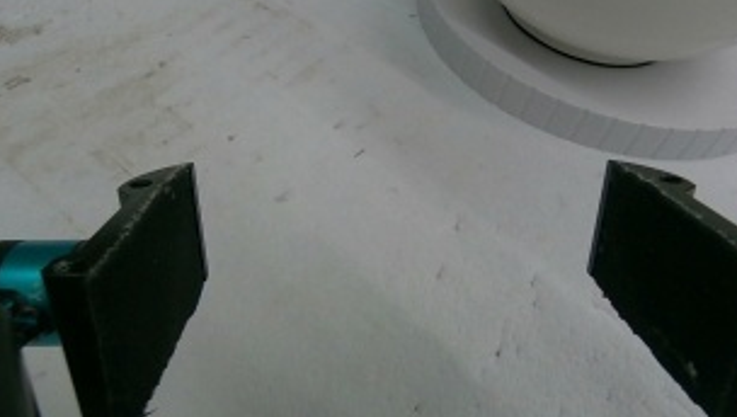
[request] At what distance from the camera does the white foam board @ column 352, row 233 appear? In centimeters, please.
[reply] about 16.0 cm
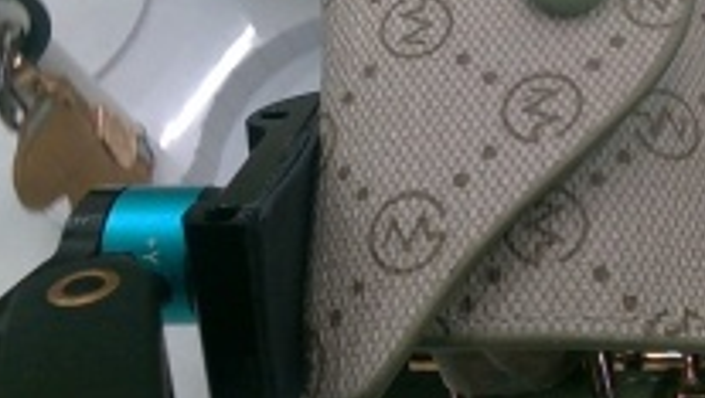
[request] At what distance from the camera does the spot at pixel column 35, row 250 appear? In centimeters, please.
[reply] about 25.4 cm
